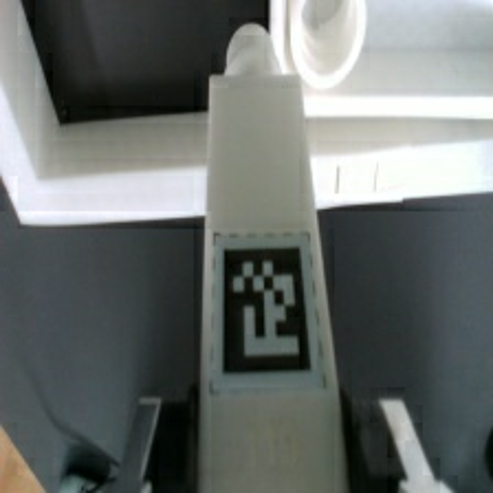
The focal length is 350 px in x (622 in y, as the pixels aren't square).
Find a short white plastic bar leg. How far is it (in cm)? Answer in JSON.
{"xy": [326, 36], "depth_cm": 16.7}
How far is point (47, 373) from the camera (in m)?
0.335
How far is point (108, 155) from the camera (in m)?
0.200
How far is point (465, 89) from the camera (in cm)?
18.0
